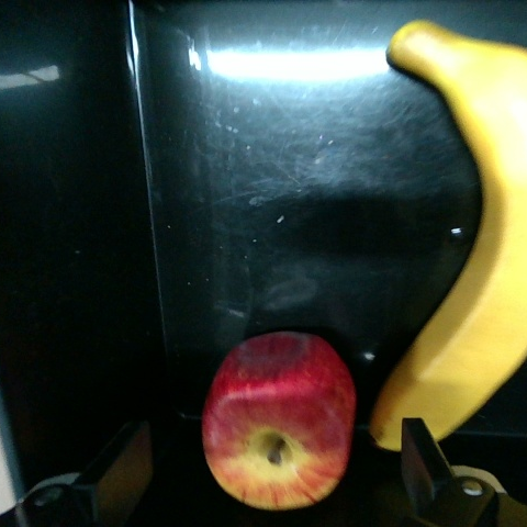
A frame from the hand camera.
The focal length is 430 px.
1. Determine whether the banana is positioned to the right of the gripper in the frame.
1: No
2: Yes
2
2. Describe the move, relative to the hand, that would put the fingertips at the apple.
0.0 centimetres to the left, then 0.3 centimetres up, then 0.3 centimetres forward
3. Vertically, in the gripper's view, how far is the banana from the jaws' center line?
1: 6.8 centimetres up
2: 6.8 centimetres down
1
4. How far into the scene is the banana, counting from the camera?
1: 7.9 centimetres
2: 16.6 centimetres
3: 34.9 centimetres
2
